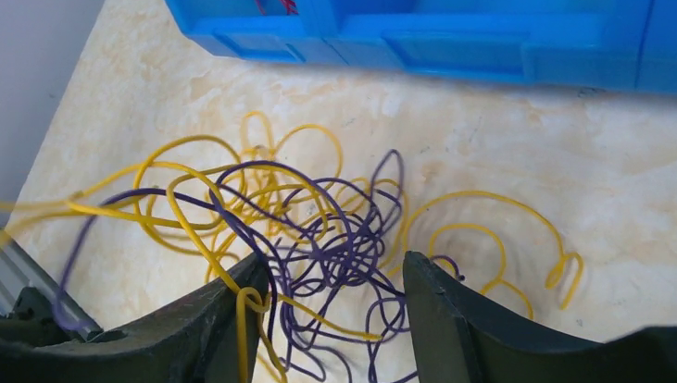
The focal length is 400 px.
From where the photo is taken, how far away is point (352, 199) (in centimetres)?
25.2

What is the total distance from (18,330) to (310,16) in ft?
1.278

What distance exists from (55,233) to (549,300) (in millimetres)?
521

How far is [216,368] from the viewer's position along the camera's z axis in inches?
3.41

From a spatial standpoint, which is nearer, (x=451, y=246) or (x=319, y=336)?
(x=451, y=246)

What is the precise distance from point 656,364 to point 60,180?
0.604 meters

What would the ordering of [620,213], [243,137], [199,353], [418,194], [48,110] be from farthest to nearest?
[48,110] → [243,137] → [418,194] → [620,213] → [199,353]

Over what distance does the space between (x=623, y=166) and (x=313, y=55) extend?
18.6 cm

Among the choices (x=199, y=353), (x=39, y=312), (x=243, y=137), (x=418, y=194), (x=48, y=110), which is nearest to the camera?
(x=199, y=353)

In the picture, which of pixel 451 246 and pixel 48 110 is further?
pixel 48 110

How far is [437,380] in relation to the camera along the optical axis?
0.322 ft

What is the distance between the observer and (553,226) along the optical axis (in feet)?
0.607

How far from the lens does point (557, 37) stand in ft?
0.506

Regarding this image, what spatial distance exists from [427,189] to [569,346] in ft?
0.553

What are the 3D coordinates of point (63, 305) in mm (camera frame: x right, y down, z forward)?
(-283, 118, 412)

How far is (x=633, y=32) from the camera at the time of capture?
136 mm

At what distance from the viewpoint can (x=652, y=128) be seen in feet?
0.574

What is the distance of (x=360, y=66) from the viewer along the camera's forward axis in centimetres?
24.9

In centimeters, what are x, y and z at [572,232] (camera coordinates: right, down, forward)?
(10.8, 1.9, 18.0)

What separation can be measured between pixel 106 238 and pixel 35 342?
111 millimetres

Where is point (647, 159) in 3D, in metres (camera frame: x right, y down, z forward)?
(0.137, -0.014, 0.172)

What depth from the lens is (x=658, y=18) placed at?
0.424 feet

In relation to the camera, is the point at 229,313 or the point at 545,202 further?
the point at 545,202
